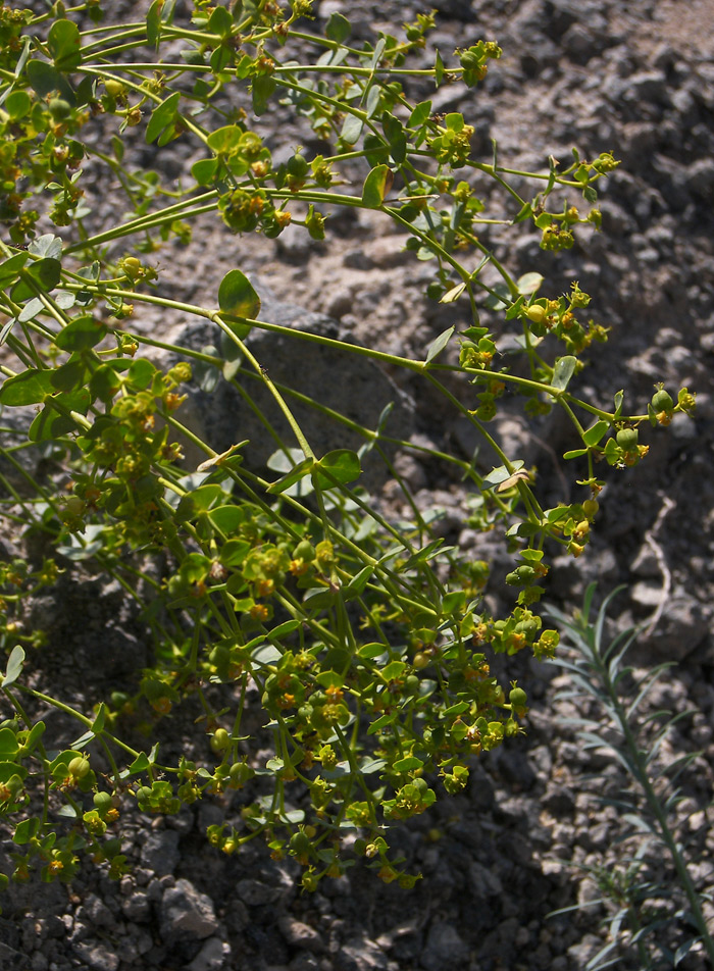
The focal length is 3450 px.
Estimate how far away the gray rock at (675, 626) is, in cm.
92.2
